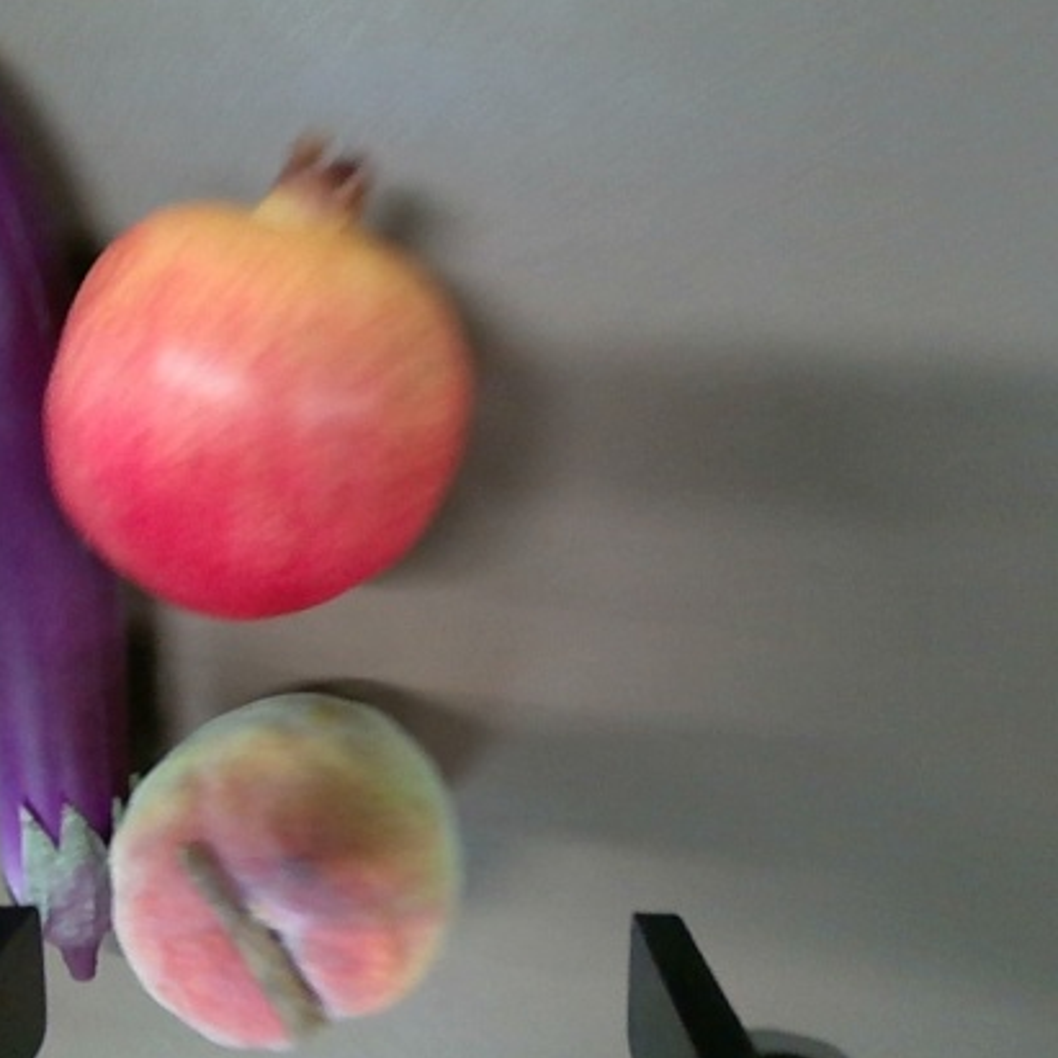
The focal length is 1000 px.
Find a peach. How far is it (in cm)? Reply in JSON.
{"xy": [287, 850], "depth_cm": 19.5}
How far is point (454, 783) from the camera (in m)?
0.253
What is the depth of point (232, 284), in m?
0.155
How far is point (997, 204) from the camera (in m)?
0.184
